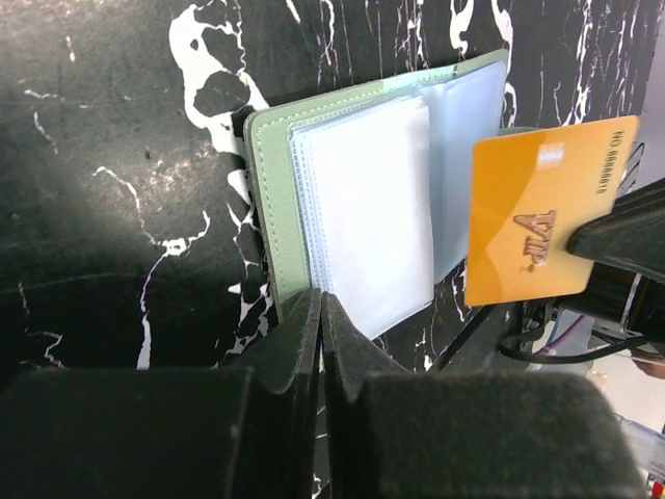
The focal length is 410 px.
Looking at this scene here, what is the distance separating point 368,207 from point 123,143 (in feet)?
0.27

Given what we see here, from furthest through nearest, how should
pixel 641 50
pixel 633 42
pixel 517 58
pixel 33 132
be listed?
pixel 641 50 > pixel 633 42 > pixel 517 58 > pixel 33 132

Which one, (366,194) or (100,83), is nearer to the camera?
(100,83)

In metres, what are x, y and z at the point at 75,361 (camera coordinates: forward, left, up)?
(0.100, 0.062, -0.027)

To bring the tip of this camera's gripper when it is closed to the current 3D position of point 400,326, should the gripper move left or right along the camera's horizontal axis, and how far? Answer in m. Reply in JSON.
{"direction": "right", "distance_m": 0.041}

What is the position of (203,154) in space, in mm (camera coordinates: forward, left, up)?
(111, 33, 27)

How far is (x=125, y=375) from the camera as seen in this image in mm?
33

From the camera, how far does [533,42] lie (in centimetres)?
23.8

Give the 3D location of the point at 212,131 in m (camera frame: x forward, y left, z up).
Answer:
(0.111, 0.031, 0.033)

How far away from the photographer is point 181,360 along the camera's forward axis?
0.400 feet

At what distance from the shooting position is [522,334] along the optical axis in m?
0.36

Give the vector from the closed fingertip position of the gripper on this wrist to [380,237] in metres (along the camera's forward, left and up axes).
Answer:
(0.008, -0.023, 0.024)

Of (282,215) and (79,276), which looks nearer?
(79,276)

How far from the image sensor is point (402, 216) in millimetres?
161

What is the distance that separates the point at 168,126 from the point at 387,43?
9.1 cm

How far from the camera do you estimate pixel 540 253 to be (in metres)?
0.17

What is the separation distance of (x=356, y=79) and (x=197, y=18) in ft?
0.20

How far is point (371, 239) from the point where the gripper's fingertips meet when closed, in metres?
0.03

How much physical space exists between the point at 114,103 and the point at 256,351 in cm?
6.5

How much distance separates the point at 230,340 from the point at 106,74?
0.08m

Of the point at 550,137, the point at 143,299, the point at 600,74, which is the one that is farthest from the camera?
the point at 600,74

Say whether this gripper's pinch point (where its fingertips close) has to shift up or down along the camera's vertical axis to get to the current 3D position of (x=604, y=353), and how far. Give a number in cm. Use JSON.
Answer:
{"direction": "down", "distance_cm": 6.9}

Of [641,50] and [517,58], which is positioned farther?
[641,50]

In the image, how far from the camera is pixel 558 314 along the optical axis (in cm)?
44.4

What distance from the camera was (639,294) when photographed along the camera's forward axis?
338 mm

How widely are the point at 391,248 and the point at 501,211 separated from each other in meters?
0.04

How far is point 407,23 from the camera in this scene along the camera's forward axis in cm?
15.6
